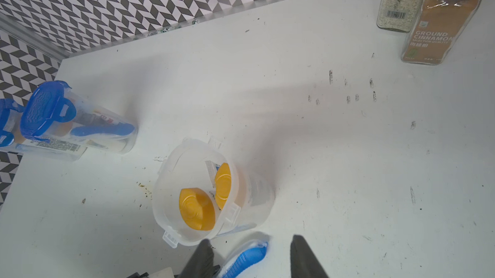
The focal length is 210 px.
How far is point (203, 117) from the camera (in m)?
0.367
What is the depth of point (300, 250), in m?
0.082
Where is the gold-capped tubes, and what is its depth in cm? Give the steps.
Pixel: (197, 208)
Edge pixels: (179, 209), (214, 209)
Apparent span = 214 − 179 = 35 px
Actual span ≈ 3.1 cm
Distance from the camera = focal length × actual span ÷ apparent span = 210 × 3.1 ÷ 35 = 18.6 cm
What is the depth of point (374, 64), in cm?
28.5
